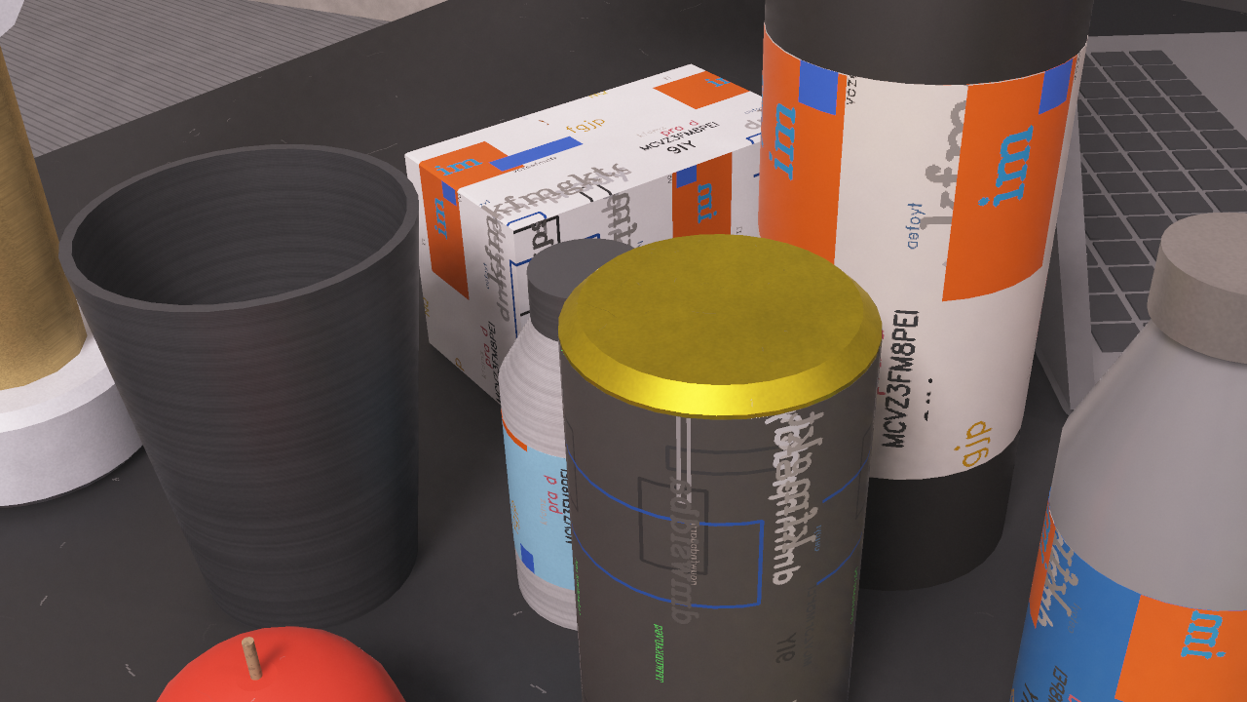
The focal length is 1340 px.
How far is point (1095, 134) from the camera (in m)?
0.588
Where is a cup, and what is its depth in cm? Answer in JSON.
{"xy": [270, 379], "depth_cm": 30.9}
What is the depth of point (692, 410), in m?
0.247
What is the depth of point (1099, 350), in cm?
44.8
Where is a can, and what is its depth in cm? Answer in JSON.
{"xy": [718, 470], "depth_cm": 25.3}
